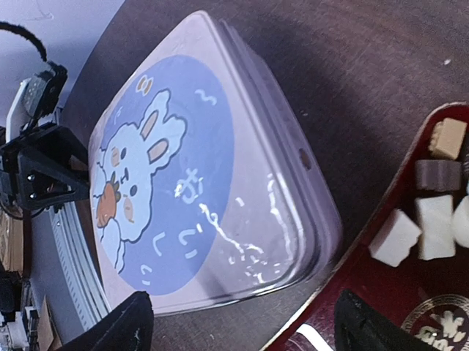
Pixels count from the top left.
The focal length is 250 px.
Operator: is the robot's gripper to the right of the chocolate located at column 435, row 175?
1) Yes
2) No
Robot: 2
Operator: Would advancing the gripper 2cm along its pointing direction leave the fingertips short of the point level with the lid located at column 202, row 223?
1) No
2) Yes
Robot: 2
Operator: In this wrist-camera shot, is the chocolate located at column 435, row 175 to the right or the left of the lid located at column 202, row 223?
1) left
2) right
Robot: 2
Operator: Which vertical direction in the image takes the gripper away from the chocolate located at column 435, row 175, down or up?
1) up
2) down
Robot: 2
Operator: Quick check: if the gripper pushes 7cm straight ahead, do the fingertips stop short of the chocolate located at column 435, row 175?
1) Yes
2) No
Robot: 2
